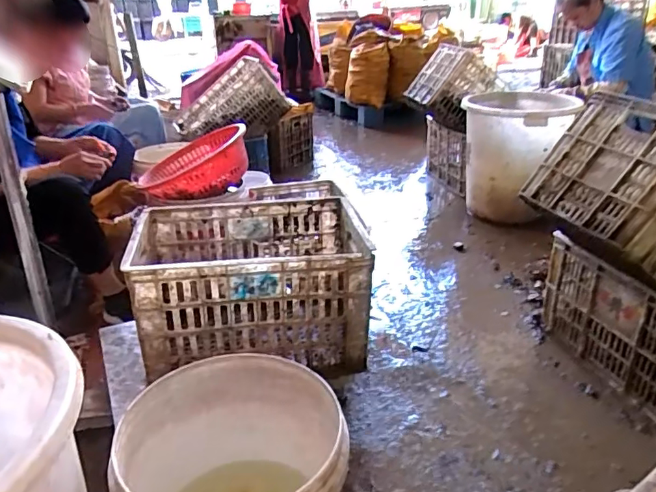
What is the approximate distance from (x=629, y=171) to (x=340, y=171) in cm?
198.6

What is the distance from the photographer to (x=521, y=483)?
102.3 centimetres

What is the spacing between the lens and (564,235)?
1356 millimetres

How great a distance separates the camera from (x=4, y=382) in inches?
28.90

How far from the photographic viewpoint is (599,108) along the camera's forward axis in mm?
1119

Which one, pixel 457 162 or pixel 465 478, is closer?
pixel 465 478

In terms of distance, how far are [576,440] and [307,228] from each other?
792mm

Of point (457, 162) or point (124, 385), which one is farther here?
point (457, 162)

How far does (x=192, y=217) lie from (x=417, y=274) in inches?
35.72

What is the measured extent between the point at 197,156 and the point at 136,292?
2.911 feet

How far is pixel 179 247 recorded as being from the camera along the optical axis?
4.326 ft

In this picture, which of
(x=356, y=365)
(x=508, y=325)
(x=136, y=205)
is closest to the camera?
(x=356, y=365)

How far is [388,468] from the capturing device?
106.7cm

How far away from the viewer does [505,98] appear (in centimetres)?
216.8

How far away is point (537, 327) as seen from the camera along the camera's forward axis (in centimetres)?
152.1

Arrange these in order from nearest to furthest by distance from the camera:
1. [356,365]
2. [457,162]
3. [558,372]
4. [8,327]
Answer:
1. [8,327]
2. [356,365]
3. [558,372]
4. [457,162]

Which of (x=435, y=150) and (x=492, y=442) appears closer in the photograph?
(x=492, y=442)

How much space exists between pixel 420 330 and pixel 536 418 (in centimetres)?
41.0

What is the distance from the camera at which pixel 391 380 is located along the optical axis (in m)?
1.31

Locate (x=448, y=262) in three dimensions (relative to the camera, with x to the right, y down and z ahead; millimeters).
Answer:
(452, 64, 1929)

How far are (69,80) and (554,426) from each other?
2.41m

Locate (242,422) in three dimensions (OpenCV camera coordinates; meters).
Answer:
(-0.146, 0.302, 0.874)

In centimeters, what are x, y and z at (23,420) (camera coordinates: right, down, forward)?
(-45.5, 26.0, 76.2)
